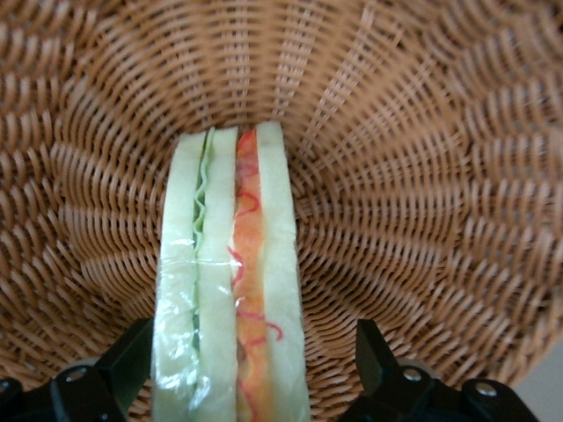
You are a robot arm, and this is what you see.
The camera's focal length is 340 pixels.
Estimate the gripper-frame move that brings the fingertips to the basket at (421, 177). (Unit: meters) 0.082 m to the right, then 0.069 m up, then 0.021 m forward
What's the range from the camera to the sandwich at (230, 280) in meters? about 0.116 m
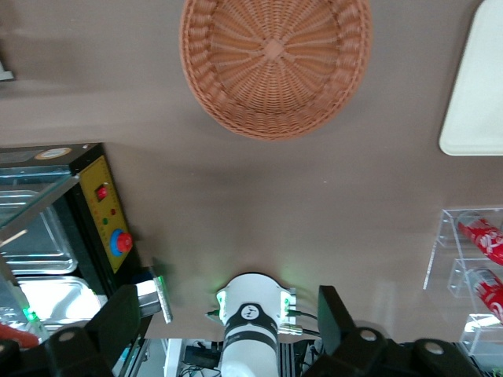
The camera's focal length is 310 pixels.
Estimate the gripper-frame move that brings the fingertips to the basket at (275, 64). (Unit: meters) 0.052 m to the right, then 0.209 m up, then 0.393 m forward
